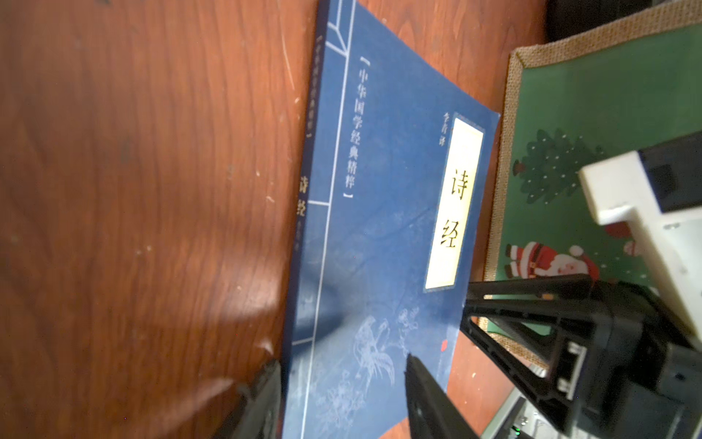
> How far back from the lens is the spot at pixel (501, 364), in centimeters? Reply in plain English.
The z-distance from the camera to the spot at pixel (501, 364) is 16.5 cm.
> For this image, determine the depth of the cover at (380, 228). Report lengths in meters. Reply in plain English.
The range from the camera to the cover at (380, 228) is 0.111 m.
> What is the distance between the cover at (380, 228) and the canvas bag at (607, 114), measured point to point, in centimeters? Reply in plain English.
The distance from the cover at (380, 228) to the canvas bag at (607, 114) is 18.2 cm.
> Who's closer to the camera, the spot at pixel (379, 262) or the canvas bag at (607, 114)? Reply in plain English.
Of the two, the spot at pixel (379, 262) and the canvas bag at (607, 114), the one nearest the camera is the spot at pixel (379, 262).
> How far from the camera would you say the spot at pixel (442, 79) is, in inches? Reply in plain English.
Looking through the camera, the spot at pixel (442, 79) is about 4.9 in away.
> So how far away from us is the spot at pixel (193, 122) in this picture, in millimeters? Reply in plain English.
The spot at pixel (193, 122) appears at a camera distance of 66 mm.
